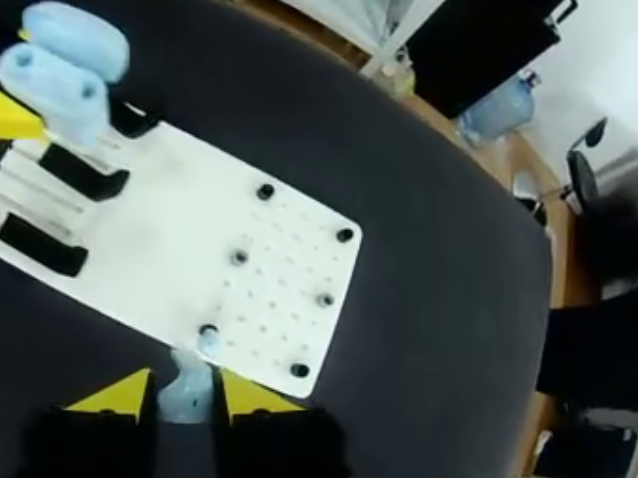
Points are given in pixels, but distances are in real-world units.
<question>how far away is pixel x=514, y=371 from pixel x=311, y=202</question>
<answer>~0.359m.</answer>
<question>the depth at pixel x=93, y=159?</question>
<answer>~0.261m.</answer>
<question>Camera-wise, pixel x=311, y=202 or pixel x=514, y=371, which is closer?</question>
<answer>Pixel x=311, y=202.</answer>
